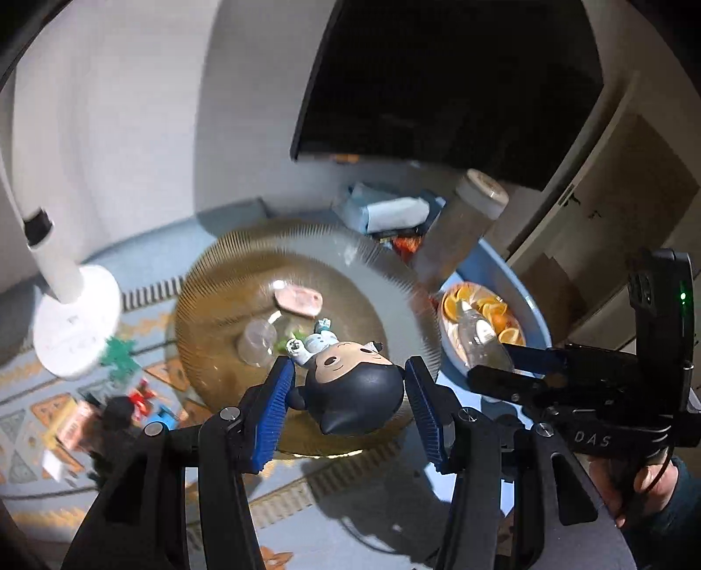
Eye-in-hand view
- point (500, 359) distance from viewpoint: 16.9 cm
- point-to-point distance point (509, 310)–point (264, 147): 47.0 cm
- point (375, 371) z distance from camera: 10.6 cm
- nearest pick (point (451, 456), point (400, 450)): point (451, 456)
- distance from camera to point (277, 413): 9.6 cm
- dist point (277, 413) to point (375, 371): 4.3 cm
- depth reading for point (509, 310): 41.5 cm
